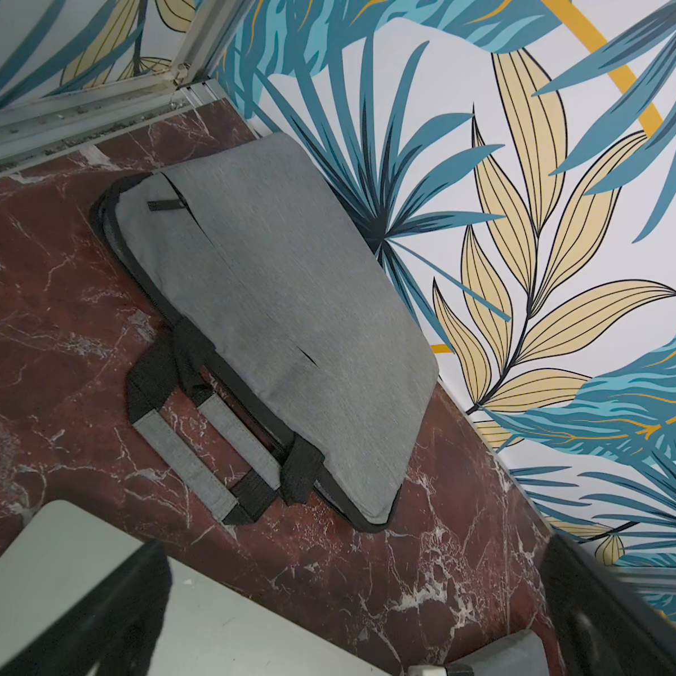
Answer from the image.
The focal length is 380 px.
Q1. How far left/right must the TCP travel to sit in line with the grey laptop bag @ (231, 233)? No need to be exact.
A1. left 13 cm

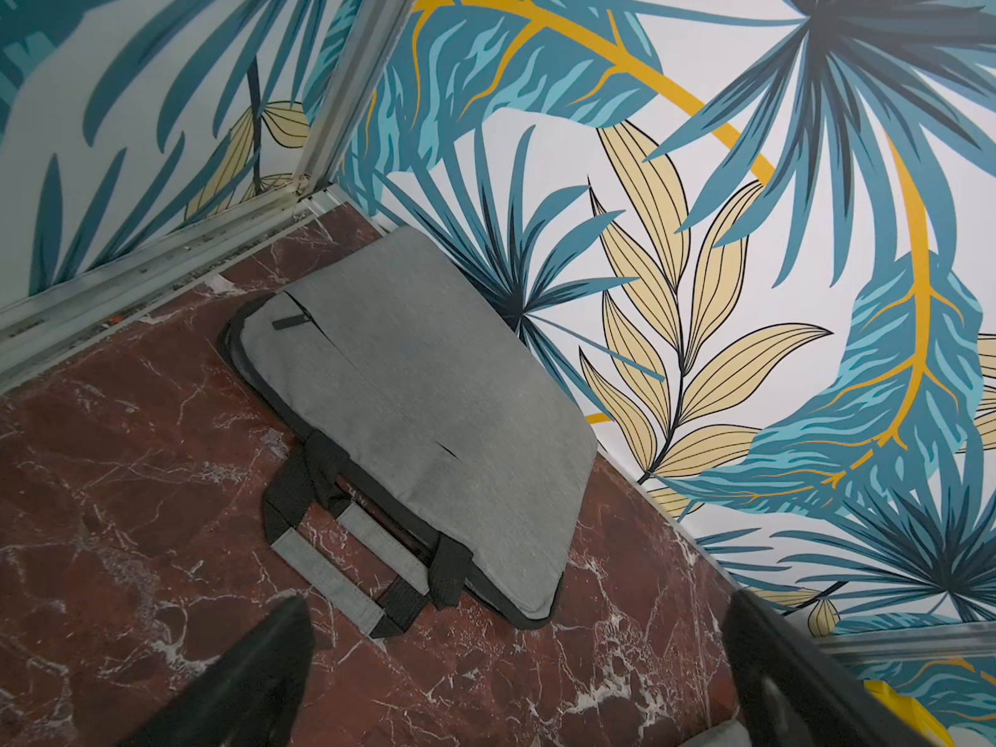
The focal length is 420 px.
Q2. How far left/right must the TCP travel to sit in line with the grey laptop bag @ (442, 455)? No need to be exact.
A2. left 8 cm

